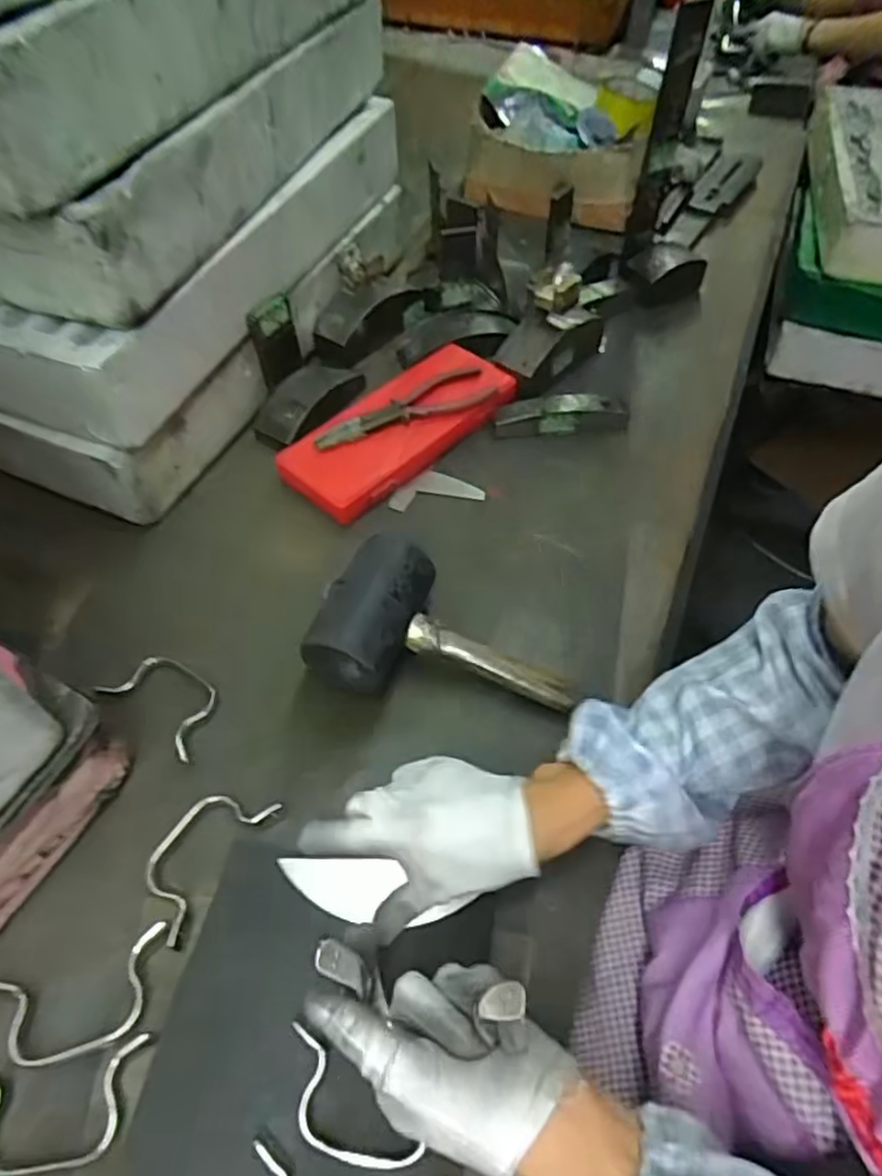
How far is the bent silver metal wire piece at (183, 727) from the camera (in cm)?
51.2
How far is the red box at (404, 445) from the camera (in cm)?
67.9
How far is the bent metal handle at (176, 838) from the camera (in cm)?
44.9
